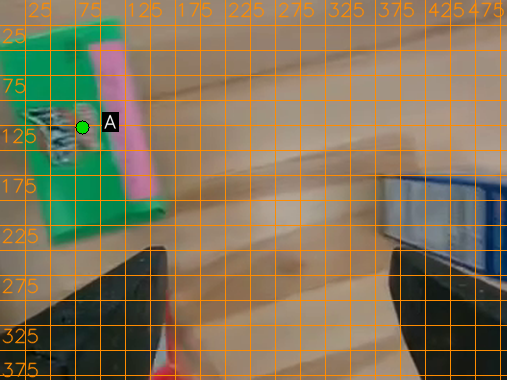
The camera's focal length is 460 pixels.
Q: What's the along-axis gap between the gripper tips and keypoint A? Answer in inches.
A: 2.1
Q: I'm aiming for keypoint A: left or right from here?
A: left
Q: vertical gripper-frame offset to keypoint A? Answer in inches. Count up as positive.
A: +0.8
